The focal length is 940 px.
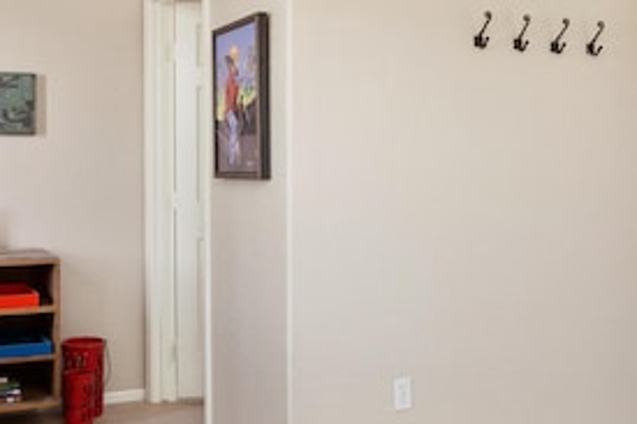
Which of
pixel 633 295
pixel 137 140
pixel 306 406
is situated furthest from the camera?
pixel 137 140

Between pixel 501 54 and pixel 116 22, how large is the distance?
6.63 ft

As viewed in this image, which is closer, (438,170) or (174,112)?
(438,170)

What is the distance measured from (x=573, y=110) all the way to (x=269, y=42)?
1.27 m

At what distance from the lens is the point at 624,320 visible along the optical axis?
390 cm

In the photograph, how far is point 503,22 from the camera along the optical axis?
3.56 m

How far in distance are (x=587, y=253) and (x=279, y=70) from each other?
1.49 meters

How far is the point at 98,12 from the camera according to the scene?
455cm

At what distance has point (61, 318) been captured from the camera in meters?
4.45

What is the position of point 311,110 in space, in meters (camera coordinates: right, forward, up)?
(-0.02, 3.20, 0.35)

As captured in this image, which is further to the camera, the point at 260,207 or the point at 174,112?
the point at 174,112

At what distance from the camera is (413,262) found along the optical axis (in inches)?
134

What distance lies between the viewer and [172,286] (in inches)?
187

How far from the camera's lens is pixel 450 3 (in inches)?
135

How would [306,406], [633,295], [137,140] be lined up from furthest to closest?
[137,140]
[633,295]
[306,406]

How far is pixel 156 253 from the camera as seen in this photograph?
4.69m

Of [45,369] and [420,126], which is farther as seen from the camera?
[45,369]

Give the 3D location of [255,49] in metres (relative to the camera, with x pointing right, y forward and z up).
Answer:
(-0.22, 3.32, 0.58)

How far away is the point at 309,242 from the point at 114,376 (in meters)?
1.93

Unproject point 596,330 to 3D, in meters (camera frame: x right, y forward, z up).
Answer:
(1.12, 3.83, -0.47)

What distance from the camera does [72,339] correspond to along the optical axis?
177 inches

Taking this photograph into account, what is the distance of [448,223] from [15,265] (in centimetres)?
189

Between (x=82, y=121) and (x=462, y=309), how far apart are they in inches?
84.3
